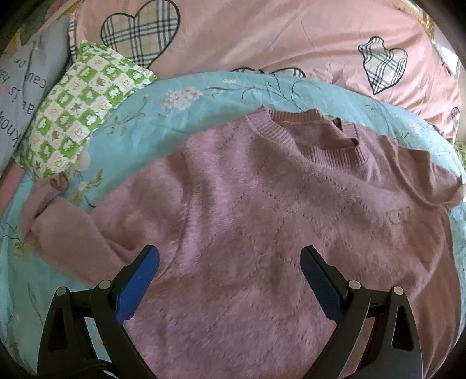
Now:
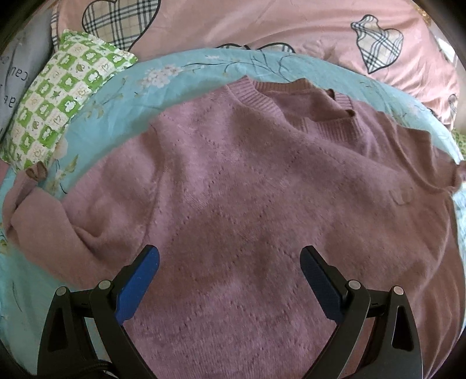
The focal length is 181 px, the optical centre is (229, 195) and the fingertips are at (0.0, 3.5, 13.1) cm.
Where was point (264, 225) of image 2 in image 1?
[278, 242]
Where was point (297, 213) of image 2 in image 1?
[305, 233]
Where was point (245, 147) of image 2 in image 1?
[263, 175]
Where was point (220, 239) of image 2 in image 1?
[242, 254]
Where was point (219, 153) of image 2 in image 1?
[241, 180]
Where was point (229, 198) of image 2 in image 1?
[250, 220]
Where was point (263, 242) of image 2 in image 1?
[277, 256]
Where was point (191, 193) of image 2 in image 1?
[218, 215]
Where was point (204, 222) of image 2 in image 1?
[229, 239]
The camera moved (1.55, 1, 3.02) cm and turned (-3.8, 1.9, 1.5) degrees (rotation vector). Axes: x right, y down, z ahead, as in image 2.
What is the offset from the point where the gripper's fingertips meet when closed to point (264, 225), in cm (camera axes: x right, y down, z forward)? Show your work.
In image 1: (278, 242)
Lens distortion: small
With the camera's turn undone = (278, 242) rotated by (3.8, -1.9, -1.5) degrees = (272, 228)
Parallax in x = 272 - 264 = 8 px, too small to triangulate
Depth ≈ 14.3 cm
Right of the camera = (x - centre x) × depth / focal length = (264 - 229) × 14.3 / 181 = 2.8 cm
Down from the camera = (y - centre y) × depth / focal length = (225 - 195) × 14.3 / 181 = 2.4 cm
Offset = (right, down, depth) - fingertips = (2.8, 2.4, 14.3) - (0.0, 3.5, 13.1) = (2.8, -1.1, 1.2) cm
Between the fingers? maybe
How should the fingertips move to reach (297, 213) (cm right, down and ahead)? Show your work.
In image 1: (305, 233)
Lens distortion: small
With the camera's turn undone = (305, 233) rotated by (3.8, -1.9, -1.5) degrees = (298, 218)
Parallax in y = 218 - 213 = 5 px, too small to triangulate
Depth ≈ 14.6 cm
Right of the camera ≈ 5.8 cm
Down from the camera ≈ 1.6 cm
Offset = (right, down, depth) - fingertips = (5.8, 1.6, 14.6) - (0.0, 3.5, 13.1) = (5.8, -1.9, 1.5) cm
Between the fingers? no
